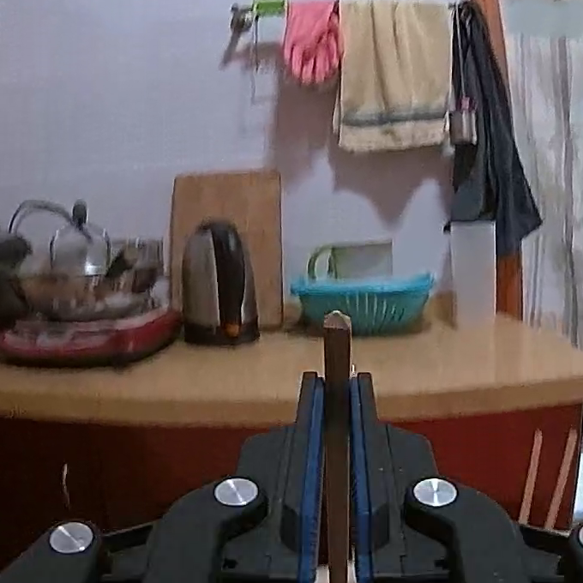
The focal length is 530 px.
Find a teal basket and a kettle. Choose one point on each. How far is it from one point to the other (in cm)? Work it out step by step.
Teal basket: pixel (378, 303), depth ≈ 94.9 cm
Kettle: pixel (216, 273), depth ≈ 92.7 cm
Gap across the image ≈ 29.5 cm
Depth gap = 94.9 - 92.7 = 2.2 cm
Total distance = √(gap across the image² + depth gap²) = √(29.5² + 2.2²) = 29.6 cm
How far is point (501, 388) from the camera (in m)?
0.648
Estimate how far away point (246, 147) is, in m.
1.200
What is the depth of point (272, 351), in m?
0.898
